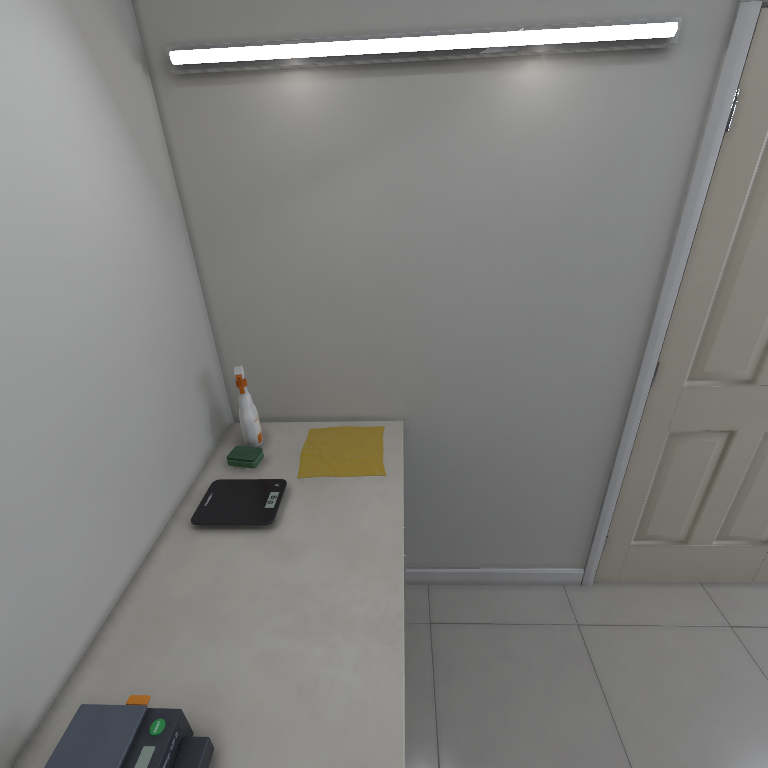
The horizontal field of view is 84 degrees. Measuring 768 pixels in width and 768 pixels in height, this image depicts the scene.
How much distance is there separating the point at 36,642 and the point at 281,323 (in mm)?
949

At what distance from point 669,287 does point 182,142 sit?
1.440 metres

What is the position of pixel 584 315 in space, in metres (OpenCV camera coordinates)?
(0.625, -0.214, 1.332)

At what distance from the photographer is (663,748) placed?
1.383 metres

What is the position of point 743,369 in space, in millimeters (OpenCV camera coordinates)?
(1183, -48, 1405)

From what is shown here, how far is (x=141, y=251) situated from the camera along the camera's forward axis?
103.3 cm

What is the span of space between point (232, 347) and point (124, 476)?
579 mm

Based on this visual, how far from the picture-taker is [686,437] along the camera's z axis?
1.544 meters

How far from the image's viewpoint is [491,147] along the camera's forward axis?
1.125m

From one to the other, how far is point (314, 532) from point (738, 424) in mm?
1501

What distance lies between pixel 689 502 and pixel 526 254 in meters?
1.231

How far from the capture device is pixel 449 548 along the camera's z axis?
184.3 cm

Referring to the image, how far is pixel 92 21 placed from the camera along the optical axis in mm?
881

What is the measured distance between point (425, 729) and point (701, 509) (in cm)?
133.1

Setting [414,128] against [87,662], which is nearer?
[87,662]

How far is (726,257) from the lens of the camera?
123.9cm

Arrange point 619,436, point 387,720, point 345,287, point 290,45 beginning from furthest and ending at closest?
point 619,436
point 345,287
point 290,45
point 387,720

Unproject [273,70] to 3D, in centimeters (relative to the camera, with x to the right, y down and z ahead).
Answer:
(-27.5, -78.1, 106.4)

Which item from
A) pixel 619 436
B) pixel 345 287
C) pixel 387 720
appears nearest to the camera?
pixel 387 720

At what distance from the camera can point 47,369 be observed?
75.6cm

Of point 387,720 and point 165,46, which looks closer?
point 387,720

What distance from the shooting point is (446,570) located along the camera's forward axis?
1.894m

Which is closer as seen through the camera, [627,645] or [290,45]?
[290,45]
